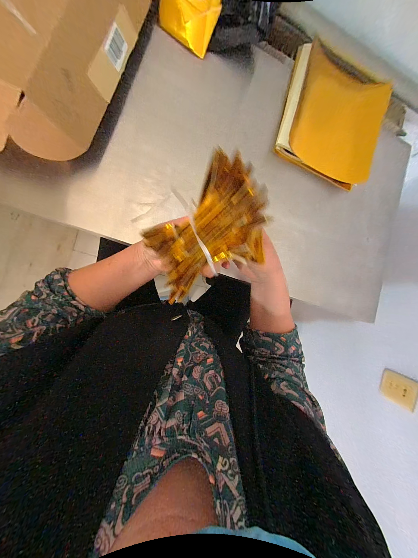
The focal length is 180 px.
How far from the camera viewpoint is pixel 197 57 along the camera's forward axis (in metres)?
0.355

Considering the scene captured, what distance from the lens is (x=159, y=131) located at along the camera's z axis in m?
0.347

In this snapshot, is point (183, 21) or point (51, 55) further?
point (183, 21)

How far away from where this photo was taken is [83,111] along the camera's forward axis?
27.4cm

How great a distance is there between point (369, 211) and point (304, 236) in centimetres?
18.5

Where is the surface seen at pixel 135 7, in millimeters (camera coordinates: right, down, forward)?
(-120, -446, 295)

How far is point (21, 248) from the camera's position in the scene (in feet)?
2.080

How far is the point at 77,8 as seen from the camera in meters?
0.243

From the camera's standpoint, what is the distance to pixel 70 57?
24.6cm

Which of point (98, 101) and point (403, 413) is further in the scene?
point (403, 413)

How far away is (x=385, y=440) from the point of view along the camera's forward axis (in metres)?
0.564

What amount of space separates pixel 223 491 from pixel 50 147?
0.453 meters

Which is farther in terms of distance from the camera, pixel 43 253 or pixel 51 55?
pixel 43 253

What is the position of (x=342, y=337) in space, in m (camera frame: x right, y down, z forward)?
(0.553, 0.242, 0.744)

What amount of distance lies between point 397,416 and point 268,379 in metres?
0.597

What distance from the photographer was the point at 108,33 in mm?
276

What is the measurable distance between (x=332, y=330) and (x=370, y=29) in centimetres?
90.2

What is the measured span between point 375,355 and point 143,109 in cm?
95.2

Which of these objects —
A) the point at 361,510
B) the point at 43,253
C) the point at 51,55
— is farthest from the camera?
the point at 43,253

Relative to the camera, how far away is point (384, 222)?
434 millimetres

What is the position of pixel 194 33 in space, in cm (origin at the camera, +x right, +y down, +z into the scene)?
(-2.8, -46.8, 34.3)

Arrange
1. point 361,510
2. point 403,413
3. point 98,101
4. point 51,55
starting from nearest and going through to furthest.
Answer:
point 361,510 → point 51,55 → point 98,101 → point 403,413

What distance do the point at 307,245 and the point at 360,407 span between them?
2.244ft
